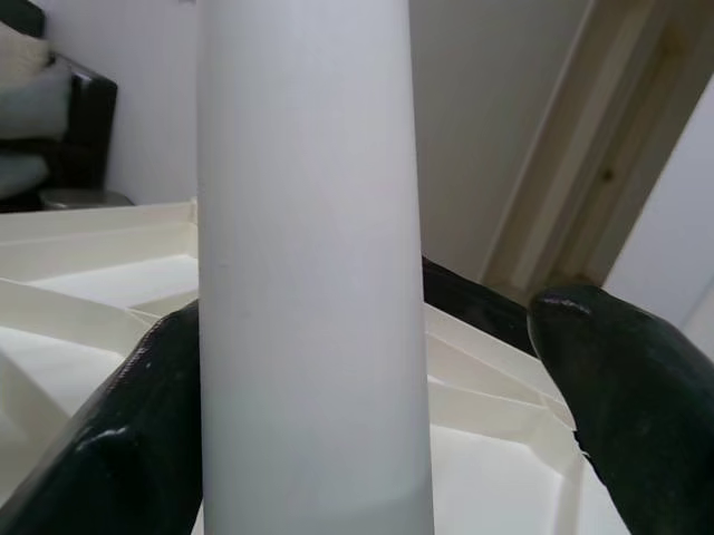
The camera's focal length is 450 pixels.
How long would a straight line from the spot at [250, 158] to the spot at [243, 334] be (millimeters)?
25 mm

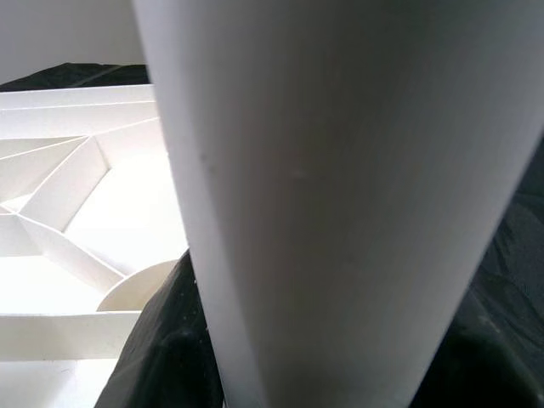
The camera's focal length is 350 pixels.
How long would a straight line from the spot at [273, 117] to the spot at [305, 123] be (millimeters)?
4 mm

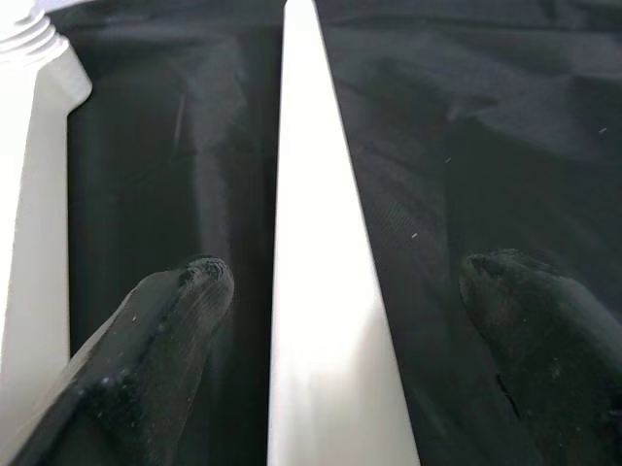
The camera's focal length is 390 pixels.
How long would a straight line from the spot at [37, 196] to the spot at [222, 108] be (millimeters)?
109 mm

